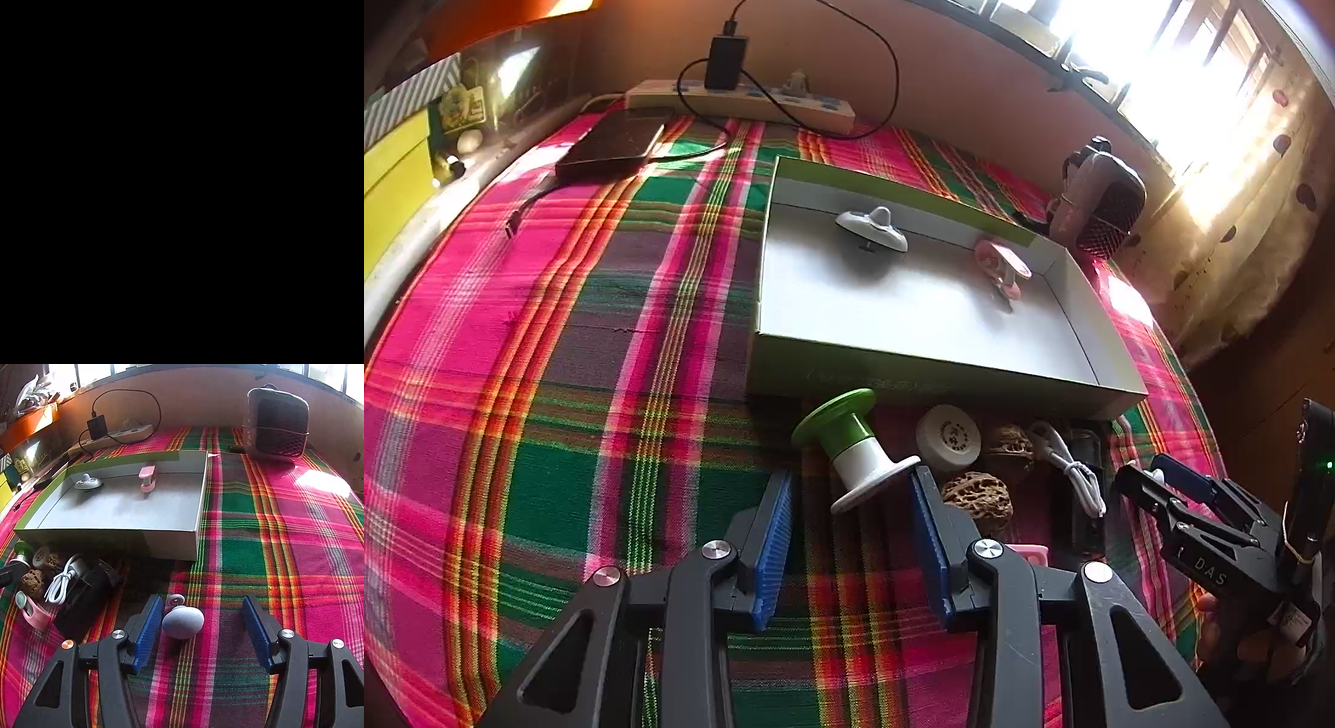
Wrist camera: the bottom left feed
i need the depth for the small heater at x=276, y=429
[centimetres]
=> 20.7 cm
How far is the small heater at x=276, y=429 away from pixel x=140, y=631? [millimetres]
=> 303 mm
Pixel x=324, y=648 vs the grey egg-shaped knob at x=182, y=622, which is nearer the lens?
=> pixel x=324, y=648
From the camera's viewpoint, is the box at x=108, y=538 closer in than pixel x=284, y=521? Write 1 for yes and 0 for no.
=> 1
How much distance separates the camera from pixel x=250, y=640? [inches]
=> 4.0 in
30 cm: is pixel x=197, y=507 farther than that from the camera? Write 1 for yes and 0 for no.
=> 0
